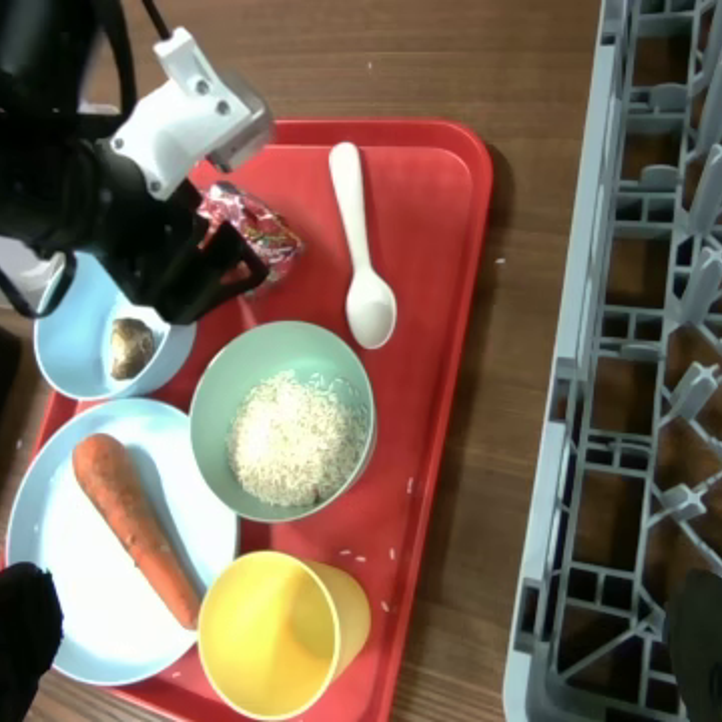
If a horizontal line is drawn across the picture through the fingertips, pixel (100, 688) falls below it.
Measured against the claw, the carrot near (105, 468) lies left.
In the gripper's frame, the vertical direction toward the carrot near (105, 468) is down.
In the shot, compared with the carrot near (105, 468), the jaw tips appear lower.
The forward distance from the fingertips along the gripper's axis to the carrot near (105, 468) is 11 inches.
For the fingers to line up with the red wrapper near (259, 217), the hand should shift 3 inches to the left.
